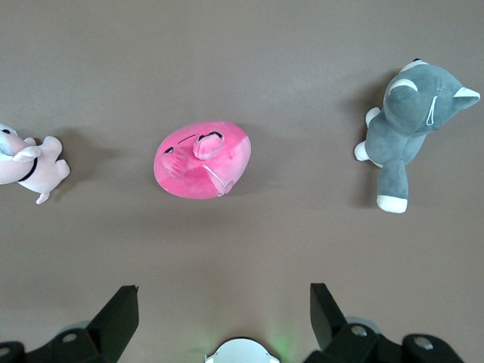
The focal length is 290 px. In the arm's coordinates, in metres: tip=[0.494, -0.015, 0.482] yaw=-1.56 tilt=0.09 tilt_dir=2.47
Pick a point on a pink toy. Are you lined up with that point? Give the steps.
Pink toy: at (202, 159)
Spot straight below the gripper: (249, 168)
Gap right in the image ≈ -0.070 m
Gap up in the image ≈ 0.041 m
Image right, in the arm's axes = (cos(yaw), sin(yaw)) = (cos(-1.56), sin(-1.56)) = (0.011, -1.000)
Image up, in the arm's axes = (-sin(yaw), cos(yaw)) = (1.000, 0.011)
Move = gap right × image right + gap up × image up = -0.070 × (0.011, -1.000) + 0.041 × (1.000, 0.011) = (0.040, 0.070) m
Goal = tip + move = (0.494, -0.015) + (0.040, 0.070) = (0.534, 0.055) m
Length of the move = √(0.040² + 0.070²) = 0.081 m
Lined up (within 0.02 m)? 0.081 ≥ 0.02, so no
